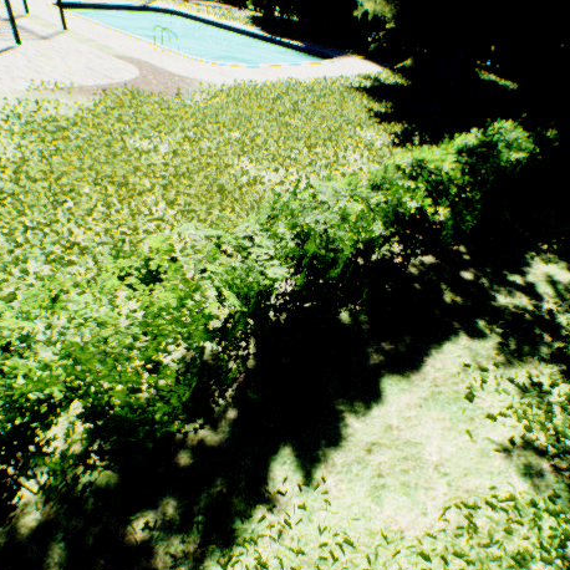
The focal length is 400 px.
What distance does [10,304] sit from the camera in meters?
5.54

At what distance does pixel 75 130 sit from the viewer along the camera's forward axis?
11.0 m

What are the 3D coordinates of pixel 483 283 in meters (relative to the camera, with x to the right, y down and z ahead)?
(3.53, -0.01, 7.03)

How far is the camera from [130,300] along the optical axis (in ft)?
19.1

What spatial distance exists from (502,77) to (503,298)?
25830mm

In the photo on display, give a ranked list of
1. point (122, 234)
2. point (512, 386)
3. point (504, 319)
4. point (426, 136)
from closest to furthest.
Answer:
point (512, 386) → point (504, 319) → point (122, 234) → point (426, 136)

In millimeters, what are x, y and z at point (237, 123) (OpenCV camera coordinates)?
(-1442, -4858, 12648)

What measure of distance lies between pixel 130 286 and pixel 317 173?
24.7 ft

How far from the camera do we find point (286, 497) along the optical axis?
11.8 feet

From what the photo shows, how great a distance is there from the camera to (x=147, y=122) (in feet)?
39.2

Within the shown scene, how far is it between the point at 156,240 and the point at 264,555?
9.75 feet

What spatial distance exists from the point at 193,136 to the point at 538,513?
37.4 ft

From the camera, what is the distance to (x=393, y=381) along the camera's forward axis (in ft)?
16.3

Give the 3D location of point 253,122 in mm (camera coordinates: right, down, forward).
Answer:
(-979, -5059, 13065)

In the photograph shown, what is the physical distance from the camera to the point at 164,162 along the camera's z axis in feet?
32.4

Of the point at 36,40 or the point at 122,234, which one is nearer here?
the point at 122,234

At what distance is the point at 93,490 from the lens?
3570 mm

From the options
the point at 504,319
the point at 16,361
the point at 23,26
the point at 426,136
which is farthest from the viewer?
the point at 23,26

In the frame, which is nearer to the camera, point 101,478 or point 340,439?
point 101,478

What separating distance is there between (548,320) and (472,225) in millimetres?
2345

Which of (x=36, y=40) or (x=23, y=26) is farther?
(x=23, y=26)

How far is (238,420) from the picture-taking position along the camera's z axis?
170 inches

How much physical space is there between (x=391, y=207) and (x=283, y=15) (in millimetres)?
42084
